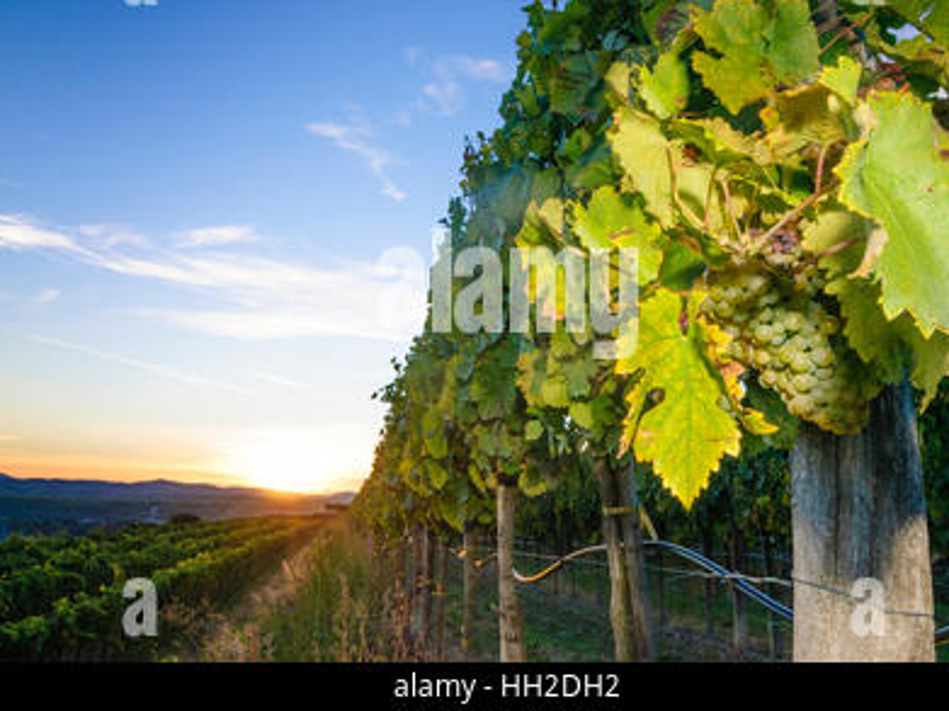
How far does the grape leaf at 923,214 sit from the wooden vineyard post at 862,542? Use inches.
Approx. 11.1 in
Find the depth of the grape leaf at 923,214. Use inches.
Approx. 17.1 in
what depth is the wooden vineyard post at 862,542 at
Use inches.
Approx. 23.4 in
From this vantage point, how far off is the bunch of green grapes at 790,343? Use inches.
Approx. 21.4 in
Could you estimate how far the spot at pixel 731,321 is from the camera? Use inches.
Approx. 21.7 in
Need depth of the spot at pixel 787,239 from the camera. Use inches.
Approx. 20.9 in
